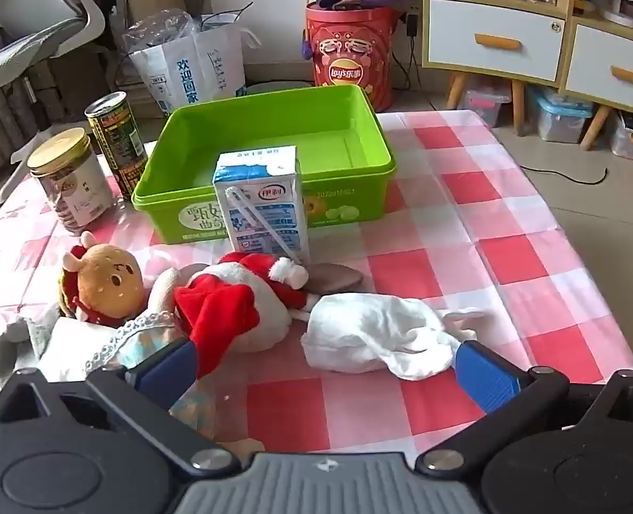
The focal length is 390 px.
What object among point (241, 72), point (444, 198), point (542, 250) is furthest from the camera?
point (241, 72)

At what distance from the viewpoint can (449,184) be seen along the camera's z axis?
0.416m

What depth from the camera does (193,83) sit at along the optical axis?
1.071 meters

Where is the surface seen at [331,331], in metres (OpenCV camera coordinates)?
(0.009, 0.048, 0.251)

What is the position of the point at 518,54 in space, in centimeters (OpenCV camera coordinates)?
(51.7, -52.1, 82.4)

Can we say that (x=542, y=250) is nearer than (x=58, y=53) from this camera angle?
Yes

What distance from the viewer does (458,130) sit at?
19.60 inches

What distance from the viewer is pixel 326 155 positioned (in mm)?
471

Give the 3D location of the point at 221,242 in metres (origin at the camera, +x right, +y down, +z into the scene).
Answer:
(-0.094, -0.014, 0.383)

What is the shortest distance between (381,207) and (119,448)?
34.5cm

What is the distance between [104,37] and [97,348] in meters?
1.339

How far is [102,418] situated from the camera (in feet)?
0.245

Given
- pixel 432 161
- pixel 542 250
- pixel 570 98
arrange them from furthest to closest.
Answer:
1. pixel 570 98
2. pixel 432 161
3. pixel 542 250

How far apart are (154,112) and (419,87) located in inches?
36.89

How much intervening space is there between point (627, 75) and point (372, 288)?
1.009 metres

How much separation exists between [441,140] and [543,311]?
275 mm

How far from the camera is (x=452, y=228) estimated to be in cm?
36.7

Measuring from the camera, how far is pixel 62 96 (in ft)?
4.527

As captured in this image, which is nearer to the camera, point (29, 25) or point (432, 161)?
point (432, 161)

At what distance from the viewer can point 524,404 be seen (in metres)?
0.071

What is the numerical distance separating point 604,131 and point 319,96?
106.6 cm

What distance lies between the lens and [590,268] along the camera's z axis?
2.252 ft
